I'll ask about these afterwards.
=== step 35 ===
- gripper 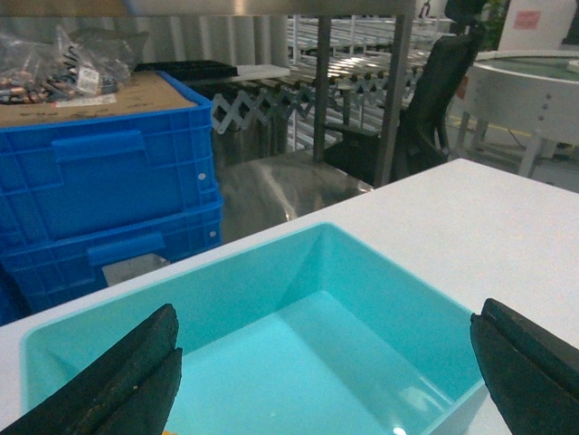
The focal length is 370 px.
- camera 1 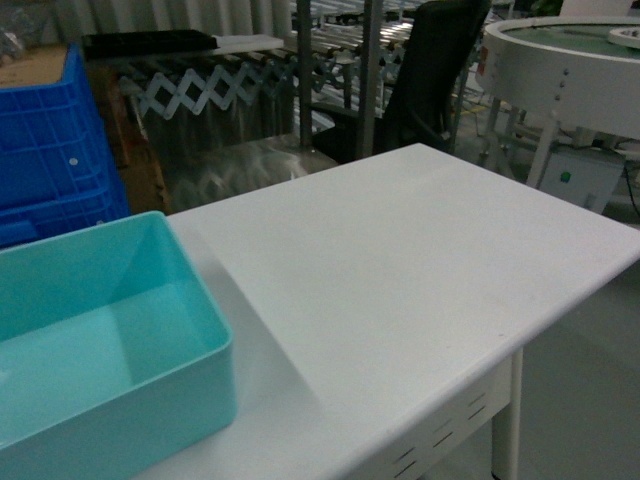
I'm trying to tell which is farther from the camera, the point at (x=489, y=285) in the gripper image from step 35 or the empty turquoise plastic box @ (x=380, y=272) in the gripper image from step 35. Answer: The point at (x=489, y=285) in the gripper image from step 35
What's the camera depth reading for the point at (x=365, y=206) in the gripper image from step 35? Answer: Approximately 0.706 m
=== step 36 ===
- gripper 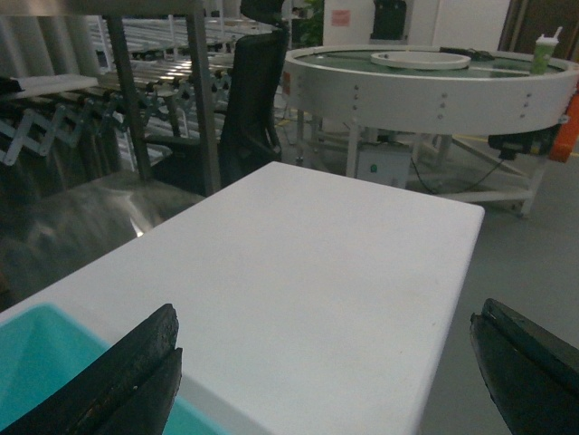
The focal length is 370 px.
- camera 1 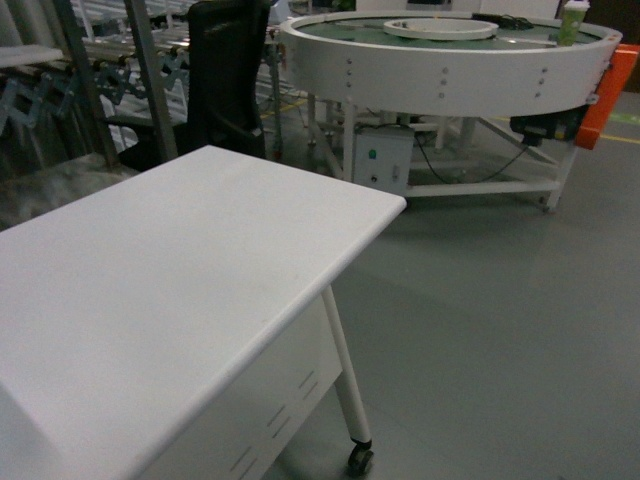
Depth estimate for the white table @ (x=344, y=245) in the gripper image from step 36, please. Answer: Approximately 0.587 m
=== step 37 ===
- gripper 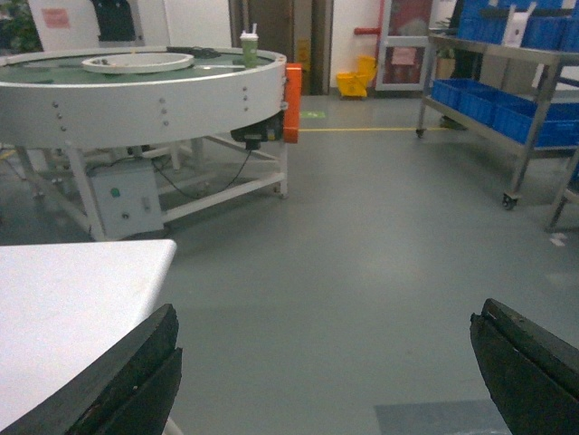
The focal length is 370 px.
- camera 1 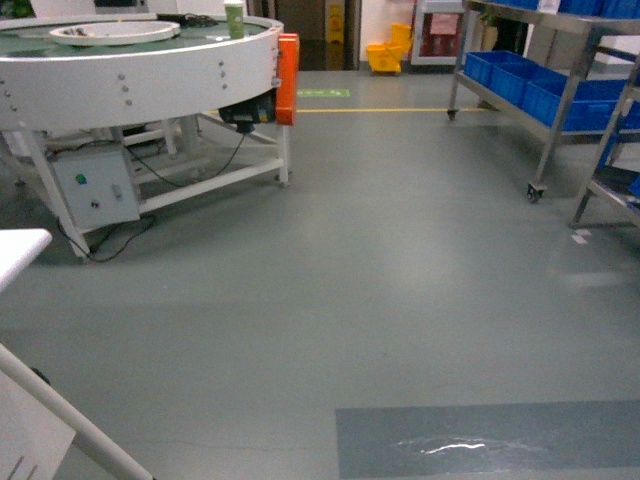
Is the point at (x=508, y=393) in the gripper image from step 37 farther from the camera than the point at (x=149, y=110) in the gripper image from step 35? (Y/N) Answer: N
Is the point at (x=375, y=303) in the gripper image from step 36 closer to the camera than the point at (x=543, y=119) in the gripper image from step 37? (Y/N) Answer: Y
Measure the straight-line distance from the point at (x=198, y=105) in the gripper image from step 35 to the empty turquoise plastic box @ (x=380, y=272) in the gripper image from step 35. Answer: Approximately 0.369 m
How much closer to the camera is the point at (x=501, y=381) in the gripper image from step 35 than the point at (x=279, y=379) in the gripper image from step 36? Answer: 0.281 m
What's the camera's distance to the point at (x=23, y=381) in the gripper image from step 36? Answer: Approximately 0.319 m
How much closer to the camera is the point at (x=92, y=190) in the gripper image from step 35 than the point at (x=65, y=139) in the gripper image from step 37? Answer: 0.915 m
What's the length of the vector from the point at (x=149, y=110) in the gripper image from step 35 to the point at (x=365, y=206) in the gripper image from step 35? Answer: Approximately 0.409 m
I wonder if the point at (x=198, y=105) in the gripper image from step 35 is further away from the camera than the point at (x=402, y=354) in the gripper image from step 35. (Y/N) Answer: Y
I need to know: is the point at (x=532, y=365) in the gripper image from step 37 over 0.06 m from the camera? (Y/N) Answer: Y
